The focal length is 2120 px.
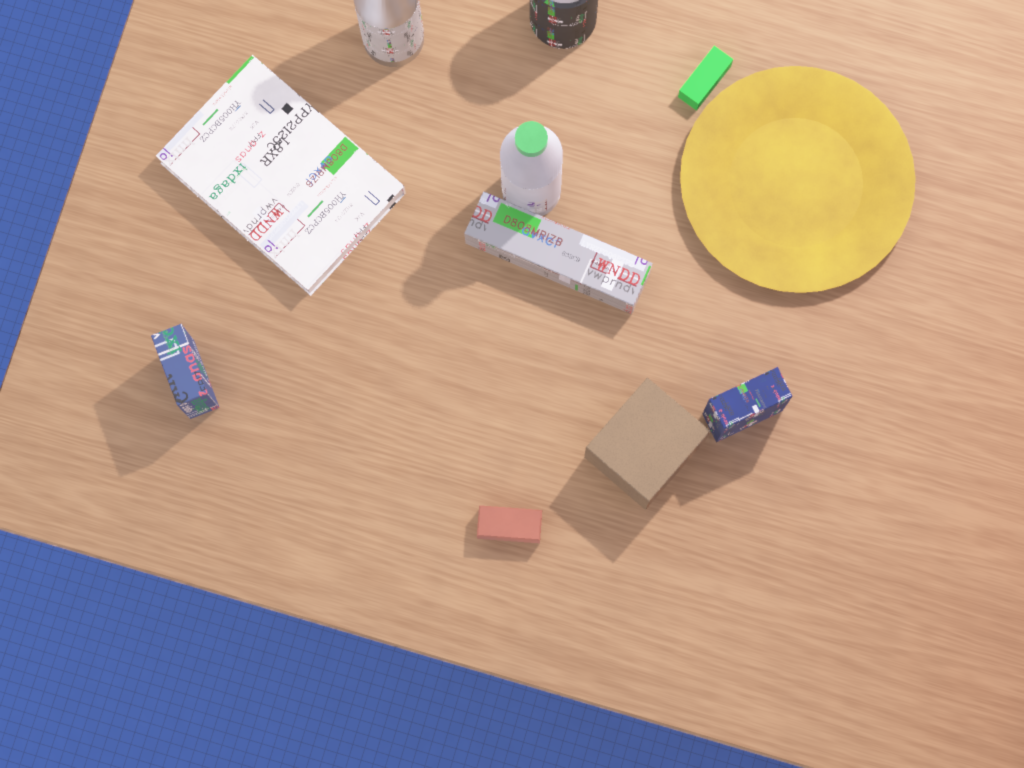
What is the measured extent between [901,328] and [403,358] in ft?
1.59

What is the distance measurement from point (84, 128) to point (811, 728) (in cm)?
132.0

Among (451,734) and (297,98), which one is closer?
(297,98)

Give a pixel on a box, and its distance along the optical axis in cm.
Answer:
(185,371), 197.5 cm

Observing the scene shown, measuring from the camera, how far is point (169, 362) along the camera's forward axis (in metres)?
1.98

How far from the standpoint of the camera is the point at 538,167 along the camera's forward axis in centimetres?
194.3

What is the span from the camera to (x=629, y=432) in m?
1.97

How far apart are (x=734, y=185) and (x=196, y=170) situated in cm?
52.6

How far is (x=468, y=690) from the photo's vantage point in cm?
263.0

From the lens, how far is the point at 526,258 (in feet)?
6.66

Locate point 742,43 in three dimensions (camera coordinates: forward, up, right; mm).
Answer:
(2110, 339, 229)

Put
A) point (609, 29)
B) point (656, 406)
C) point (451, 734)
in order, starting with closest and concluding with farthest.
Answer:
1. point (656, 406)
2. point (609, 29)
3. point (451, 734)

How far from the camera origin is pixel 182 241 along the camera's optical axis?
2.08m

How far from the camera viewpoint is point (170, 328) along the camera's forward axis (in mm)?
1982

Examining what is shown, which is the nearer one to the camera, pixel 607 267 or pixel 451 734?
pixel 607 267

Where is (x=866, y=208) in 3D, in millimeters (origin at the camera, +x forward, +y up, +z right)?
(2071, 171, 346)

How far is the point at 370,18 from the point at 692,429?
19.21 inches

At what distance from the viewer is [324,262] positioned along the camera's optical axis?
6.713ft
